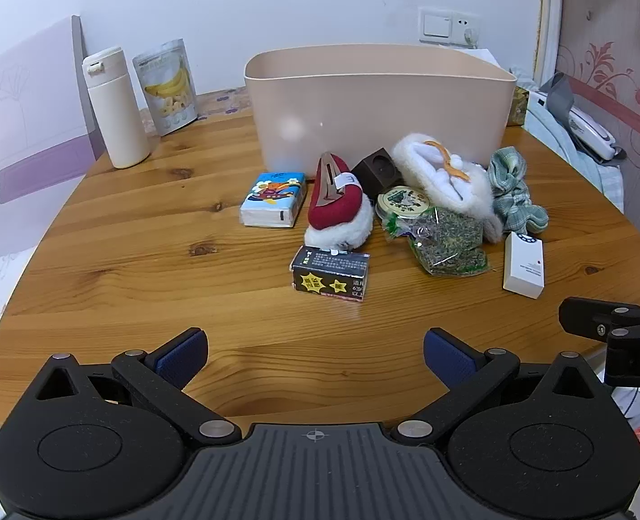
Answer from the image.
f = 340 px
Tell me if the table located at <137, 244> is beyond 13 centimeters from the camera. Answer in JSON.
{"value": true}
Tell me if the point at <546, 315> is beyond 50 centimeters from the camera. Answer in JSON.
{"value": false}
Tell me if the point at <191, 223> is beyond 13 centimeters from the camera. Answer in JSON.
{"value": true}
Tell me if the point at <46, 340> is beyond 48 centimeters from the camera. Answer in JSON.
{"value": false}
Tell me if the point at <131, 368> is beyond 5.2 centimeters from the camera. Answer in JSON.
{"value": true}
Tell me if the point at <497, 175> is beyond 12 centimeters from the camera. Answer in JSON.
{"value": true}
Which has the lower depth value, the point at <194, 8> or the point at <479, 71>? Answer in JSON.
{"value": "point at <479, 71>"}
